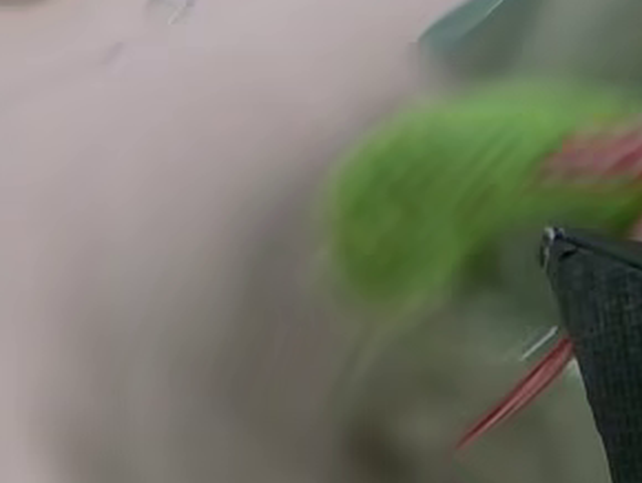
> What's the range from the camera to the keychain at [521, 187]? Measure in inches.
~5.4 inches
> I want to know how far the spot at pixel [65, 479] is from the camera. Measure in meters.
~0.187 meters
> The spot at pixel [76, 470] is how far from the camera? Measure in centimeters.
~19.0 centimeters
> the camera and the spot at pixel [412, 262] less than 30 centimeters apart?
Yes
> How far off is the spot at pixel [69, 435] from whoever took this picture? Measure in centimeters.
~19.6 centimeters
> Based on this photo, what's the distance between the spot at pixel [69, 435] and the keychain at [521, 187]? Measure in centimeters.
~11.8 centimeters
